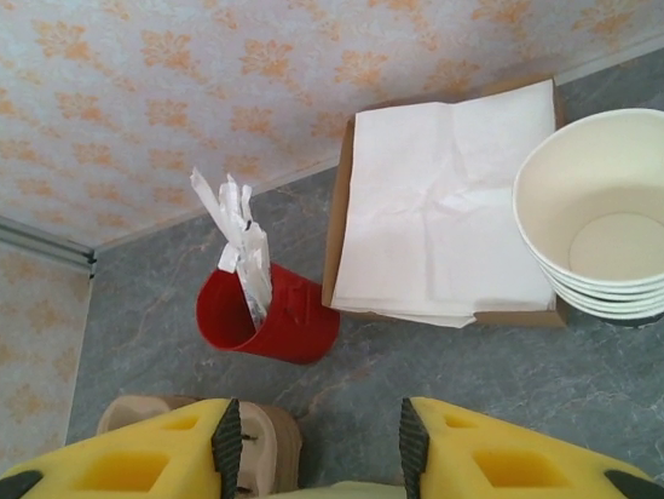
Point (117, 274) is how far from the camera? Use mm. The camera is 761 millimeters from point (117, 274).
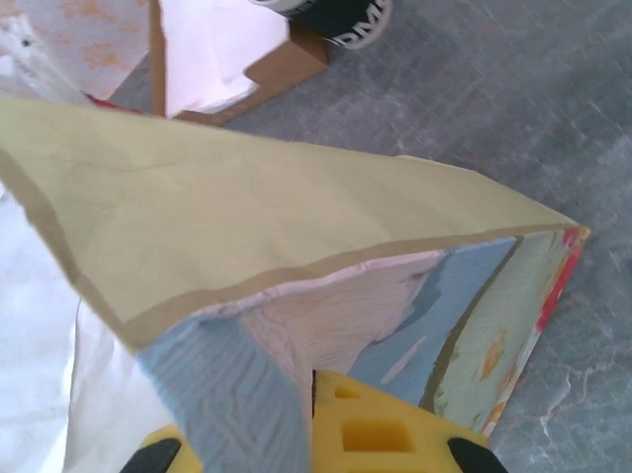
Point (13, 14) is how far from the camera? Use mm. The camera is 536 millimeters from point (13, 14).
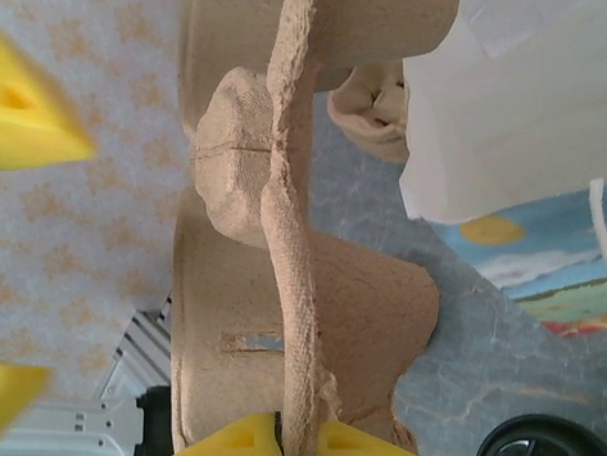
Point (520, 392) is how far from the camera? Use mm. The camera is 425 millimeters from point (520, 392).
